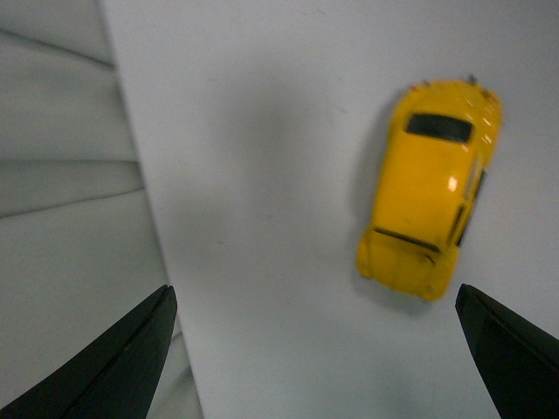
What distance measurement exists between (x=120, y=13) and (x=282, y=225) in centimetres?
19.1

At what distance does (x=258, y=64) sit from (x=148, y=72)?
9.2 cm

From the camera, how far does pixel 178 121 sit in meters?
0.246

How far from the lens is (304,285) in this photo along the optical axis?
0.747 ft

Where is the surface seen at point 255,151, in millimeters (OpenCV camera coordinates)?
(-15, -40, 221)

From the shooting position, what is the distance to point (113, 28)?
0.830 feet

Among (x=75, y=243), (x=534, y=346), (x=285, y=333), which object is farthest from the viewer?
(x=285, y=333)

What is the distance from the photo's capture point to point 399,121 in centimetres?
15.2

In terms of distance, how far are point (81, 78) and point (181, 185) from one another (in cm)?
9.5

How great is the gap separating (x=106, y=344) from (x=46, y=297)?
0.507 ft

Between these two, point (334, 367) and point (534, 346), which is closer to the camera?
point (534, 346)

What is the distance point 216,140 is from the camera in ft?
0.766

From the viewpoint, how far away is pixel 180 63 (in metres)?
0.233

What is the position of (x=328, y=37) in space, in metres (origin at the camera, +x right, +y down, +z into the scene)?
(0.026, -0.094, 0.184)

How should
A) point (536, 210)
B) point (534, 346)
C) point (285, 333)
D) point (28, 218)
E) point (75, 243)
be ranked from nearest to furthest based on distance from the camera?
point (534, 346)
point (536, 210)
point (28, 218)
point (75, 243)
point (285, 333)

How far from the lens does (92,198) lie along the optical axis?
229mm

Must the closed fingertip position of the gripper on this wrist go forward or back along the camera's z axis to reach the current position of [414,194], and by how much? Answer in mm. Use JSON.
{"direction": "forward", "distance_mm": 45}

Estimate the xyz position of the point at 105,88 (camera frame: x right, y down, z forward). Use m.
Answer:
(-0.124, -0.090, 0.247)

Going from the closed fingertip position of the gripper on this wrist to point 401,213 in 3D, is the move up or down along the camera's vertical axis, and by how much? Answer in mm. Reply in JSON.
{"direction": "up", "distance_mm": 22}

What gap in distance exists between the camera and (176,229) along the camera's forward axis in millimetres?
271

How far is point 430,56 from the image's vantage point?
16.4 centimetres

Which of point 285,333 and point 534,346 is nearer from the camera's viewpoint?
point 534,346

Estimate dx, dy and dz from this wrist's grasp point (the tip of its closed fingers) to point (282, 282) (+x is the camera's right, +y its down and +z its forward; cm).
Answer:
(-0.7, 2.4, 13.4)

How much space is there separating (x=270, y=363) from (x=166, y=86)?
8.40 inches

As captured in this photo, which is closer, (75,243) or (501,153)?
(501,153)

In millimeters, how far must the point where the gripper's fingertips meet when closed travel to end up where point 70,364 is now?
61

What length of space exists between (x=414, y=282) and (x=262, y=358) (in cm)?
14.4
